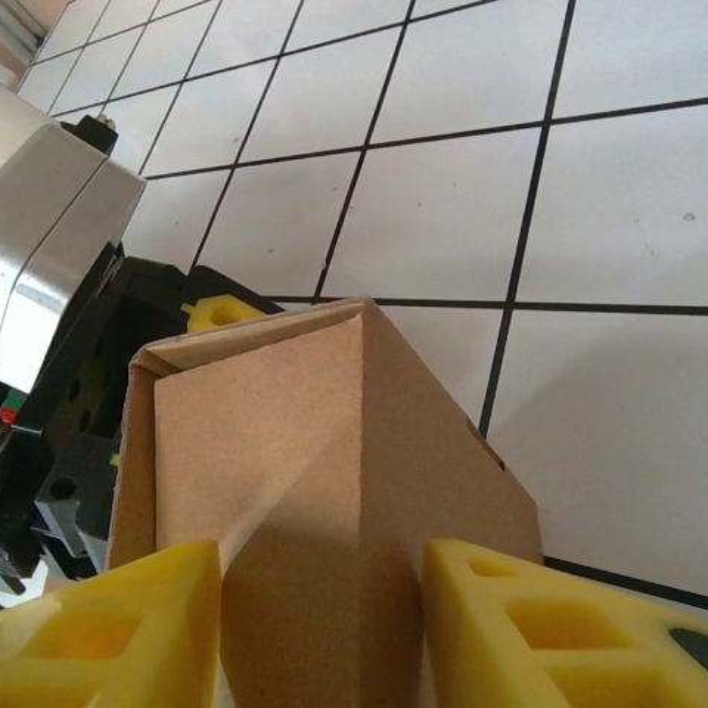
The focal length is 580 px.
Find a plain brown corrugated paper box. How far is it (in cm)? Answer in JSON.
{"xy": [295, 438], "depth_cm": 9.3}
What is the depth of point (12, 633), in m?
0.065
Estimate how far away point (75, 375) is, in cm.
15.6
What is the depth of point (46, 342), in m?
0.114
